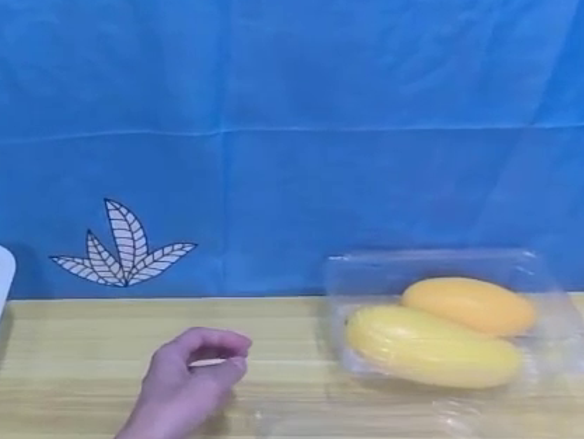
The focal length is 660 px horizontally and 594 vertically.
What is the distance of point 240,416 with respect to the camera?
1.981ft

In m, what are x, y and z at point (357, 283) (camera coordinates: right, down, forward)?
(0.066, 0.075, 0.728)

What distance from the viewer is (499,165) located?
0.649 m

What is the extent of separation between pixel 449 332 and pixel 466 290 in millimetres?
61

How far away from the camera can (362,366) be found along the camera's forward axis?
614mm

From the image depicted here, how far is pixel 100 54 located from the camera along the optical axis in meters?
0.520

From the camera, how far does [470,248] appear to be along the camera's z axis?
0.711 meters

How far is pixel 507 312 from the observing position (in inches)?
27.09

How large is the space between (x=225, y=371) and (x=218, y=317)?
21.9 centimetres

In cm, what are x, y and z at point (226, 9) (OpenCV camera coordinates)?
(-5.0, -17.3, 51.4)

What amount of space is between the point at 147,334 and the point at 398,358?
0.825 feet

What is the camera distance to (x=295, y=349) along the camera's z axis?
2.232 ft

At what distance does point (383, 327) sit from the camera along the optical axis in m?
0.631

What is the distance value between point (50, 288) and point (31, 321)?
45mm

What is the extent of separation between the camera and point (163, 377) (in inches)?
18.60

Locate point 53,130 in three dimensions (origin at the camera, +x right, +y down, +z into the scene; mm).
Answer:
(-207, -90, 563)
